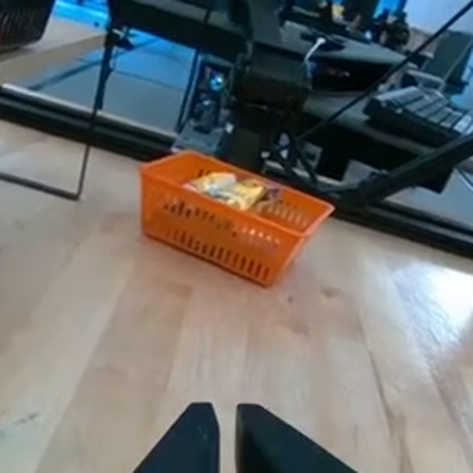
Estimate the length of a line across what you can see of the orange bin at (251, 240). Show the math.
True size ~ 14.5 cm
Edges: (143, 184), (301, 246)
Size in the image = sqrt((301 - 143)**2 + (246 - 184)**2) = 170 px
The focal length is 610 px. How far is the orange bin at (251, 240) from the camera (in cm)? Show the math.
Distance from the camera = focal length * true size / size in the image = 610 * 14.5 / 170 = 52.0 cm
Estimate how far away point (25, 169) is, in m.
0.618
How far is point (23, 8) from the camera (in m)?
0.313
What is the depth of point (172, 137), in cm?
78.7
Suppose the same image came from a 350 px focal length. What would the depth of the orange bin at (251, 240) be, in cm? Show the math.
Distance from the camera = focal length * true size / size in the image = 350 * 14.5 / 170 = 29.9 cm
